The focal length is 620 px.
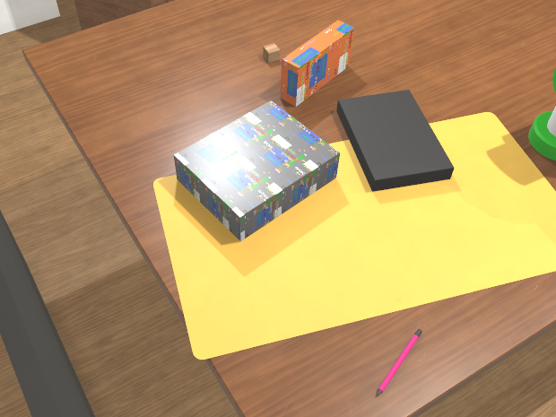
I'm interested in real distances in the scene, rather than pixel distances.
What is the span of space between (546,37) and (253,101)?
2.195ft

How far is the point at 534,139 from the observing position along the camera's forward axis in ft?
3.741

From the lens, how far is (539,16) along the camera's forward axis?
4.681ft

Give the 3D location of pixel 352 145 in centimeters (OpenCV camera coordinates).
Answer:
(13.6, -11.4, 113.7)

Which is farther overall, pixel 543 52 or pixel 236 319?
pixel 543 52

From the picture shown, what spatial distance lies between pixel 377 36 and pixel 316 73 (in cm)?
24.6

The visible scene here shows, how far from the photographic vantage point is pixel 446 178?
3.581ft

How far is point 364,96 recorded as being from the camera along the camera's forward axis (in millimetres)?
1189

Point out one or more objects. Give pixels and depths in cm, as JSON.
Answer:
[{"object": "box", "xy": [316, 63], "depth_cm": 118.0}, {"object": "cube", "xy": [271, 53], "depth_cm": 127.9}, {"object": "pen", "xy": [399, 361], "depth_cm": 86.5}]

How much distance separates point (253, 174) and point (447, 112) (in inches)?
17.28

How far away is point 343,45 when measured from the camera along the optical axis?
4.031 feet

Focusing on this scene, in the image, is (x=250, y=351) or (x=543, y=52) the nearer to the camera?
(x=250, y=351)

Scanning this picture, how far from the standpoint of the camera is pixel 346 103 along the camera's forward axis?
3.852ft

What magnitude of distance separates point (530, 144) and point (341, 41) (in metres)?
0.400

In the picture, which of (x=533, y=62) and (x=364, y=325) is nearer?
(x=364, y=325)

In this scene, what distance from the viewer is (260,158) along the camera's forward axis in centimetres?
103.0

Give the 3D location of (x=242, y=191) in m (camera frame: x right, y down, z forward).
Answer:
(-0.056, -0.027, 0.982)

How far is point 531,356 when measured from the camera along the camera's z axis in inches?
64.76
